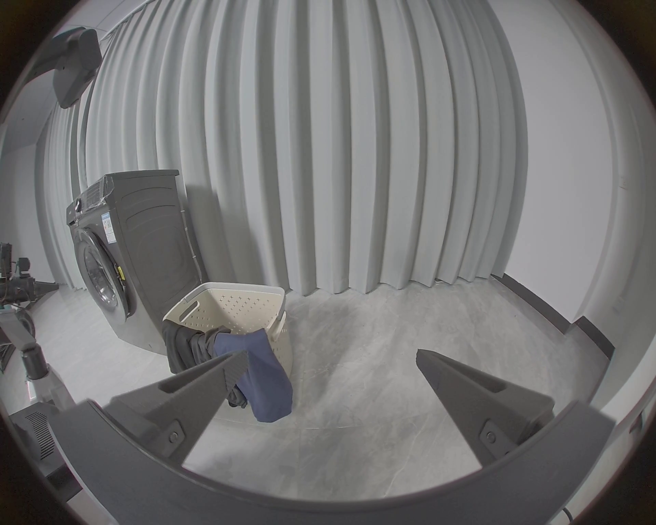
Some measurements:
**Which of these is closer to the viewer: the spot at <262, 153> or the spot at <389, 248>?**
spot at <262, 153>

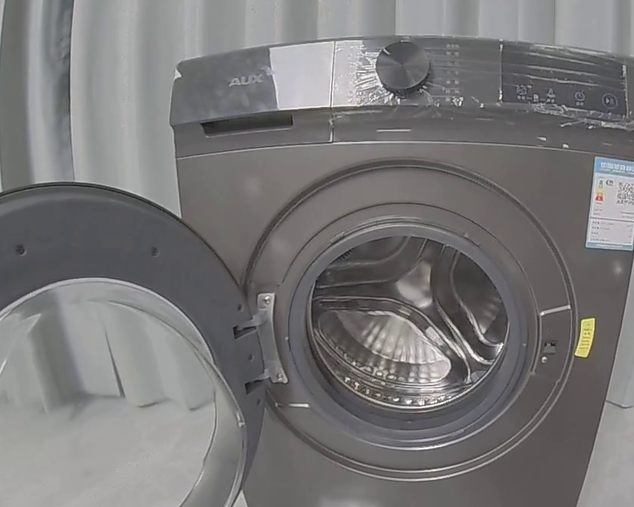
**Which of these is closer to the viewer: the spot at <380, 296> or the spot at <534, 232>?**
spot at <534, 232>

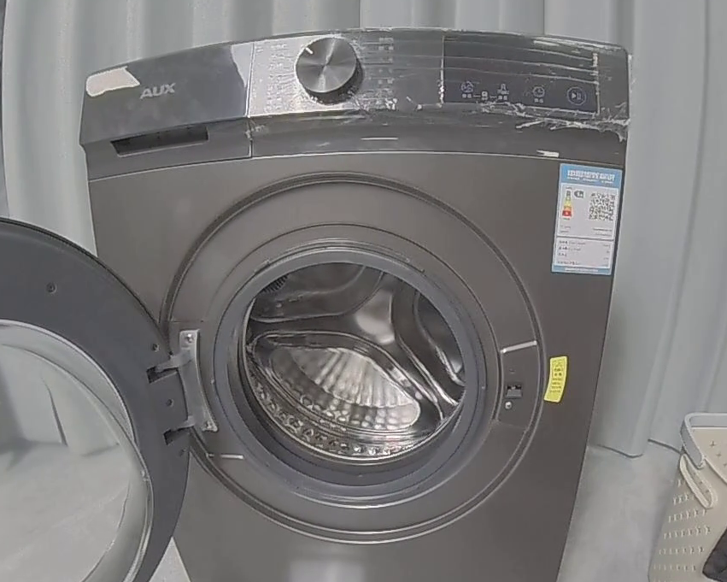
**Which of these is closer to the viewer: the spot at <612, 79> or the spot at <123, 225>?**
spot at <612, 79>

